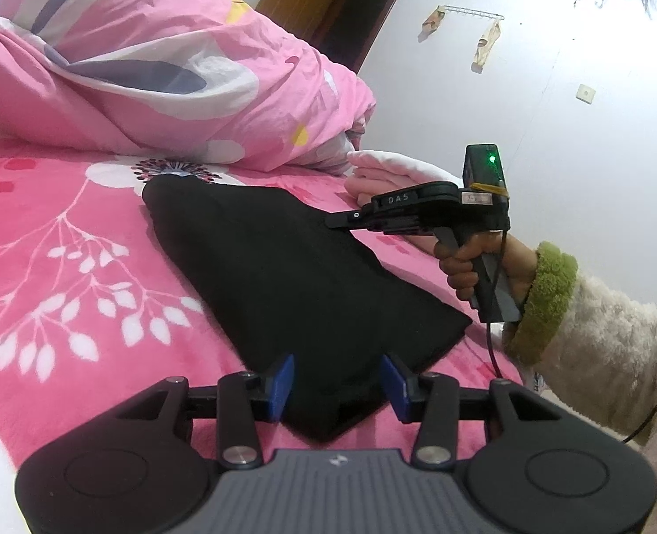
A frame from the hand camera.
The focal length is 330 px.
- What's the range from the camera to the spot at pixel [375, 429]?
- 15.7 centimetres or so.
- Please tell me the depth of the spot at pixel [419, 76] as seen from the camera.
- Around 167.1 centimetres.
- is the spot at pixel [404, 146] behind the spot at pixel [185, 149] depth-wise
- Yes
